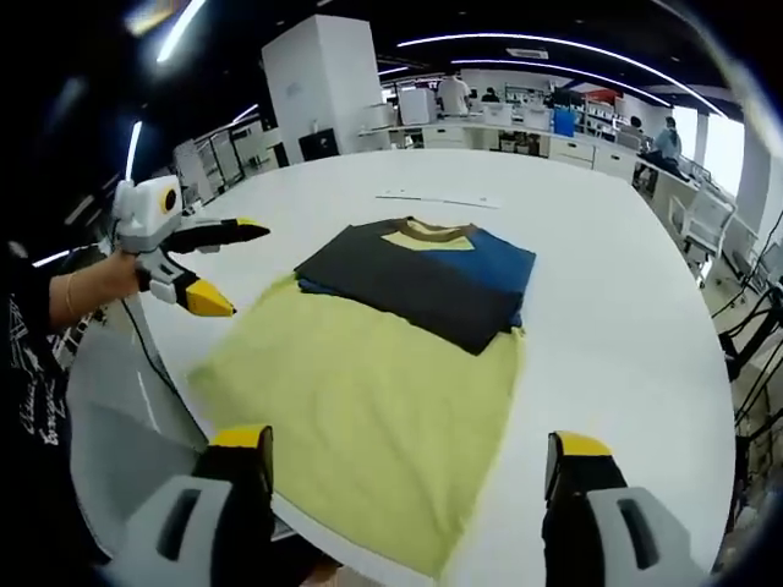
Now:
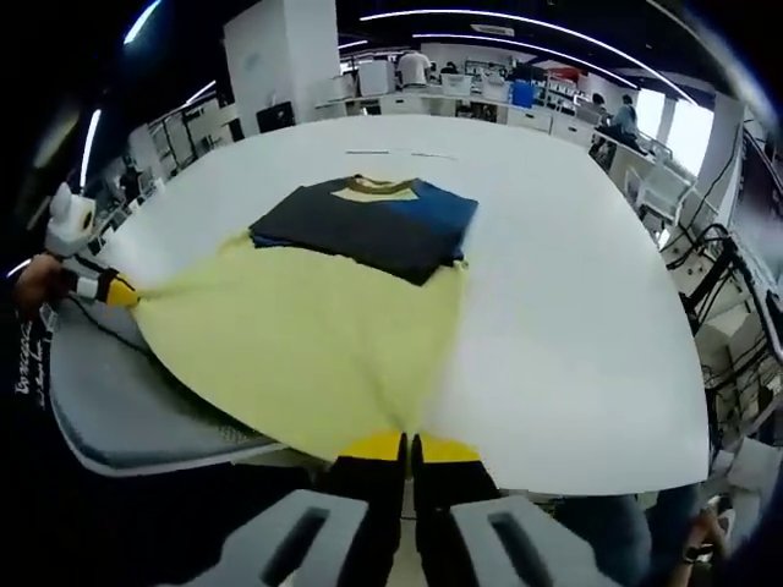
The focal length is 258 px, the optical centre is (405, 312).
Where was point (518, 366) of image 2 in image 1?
[536, 508]
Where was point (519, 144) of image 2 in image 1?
[568, 185]
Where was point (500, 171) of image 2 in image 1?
[550, 225]
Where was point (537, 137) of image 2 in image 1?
[585, 173]
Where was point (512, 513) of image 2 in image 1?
on the gripper
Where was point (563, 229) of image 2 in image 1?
[619, 308]
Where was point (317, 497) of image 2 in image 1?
on the gripper
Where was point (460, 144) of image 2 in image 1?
[506, 188]
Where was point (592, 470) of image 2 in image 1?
out of view
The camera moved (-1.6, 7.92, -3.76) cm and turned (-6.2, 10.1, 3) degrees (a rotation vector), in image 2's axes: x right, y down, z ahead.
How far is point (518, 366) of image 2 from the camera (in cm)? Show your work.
In image 1: (536, 508)
Lens distortion: too large to triangulate
Depth by eye: about 19.8 cm
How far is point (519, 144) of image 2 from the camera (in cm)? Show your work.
In image 1: (568, 185)
Lens distortion: too large to triangulate
Depth by eye: about 61.0 cm
